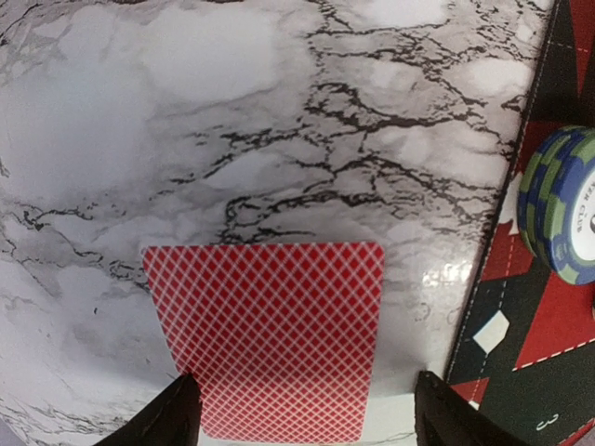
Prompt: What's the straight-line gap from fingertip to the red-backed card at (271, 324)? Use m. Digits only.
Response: 0.031

